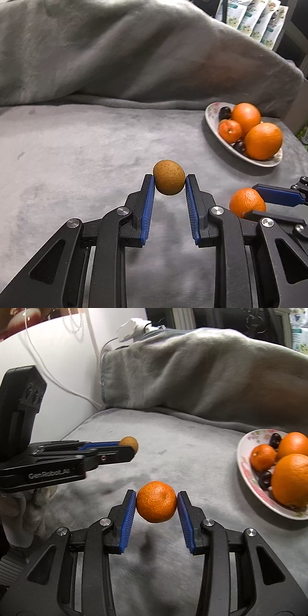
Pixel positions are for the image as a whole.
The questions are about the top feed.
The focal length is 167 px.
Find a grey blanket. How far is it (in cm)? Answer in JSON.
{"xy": [65, 146], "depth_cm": 18.9}
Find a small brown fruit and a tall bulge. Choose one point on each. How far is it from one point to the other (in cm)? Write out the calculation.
Small brown fruit: at (168, 177), depth ≈ 11.6 cm
Tall bulge: at (119, 46), depth ≈ 21.3 cm
Offset across the image ≈ 18.0 cm
Depth offset = 21.3 − 11.6 = 9.7 cm
Straight-line distance = √(offset across the image² + depth offset²) = √(18.0² + 9.7²) = 20.4 cm
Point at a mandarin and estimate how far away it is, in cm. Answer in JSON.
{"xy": [247, 202], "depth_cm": 12.3}
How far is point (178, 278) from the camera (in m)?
0.114
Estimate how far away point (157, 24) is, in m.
0.215
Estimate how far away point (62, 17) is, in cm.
15.4
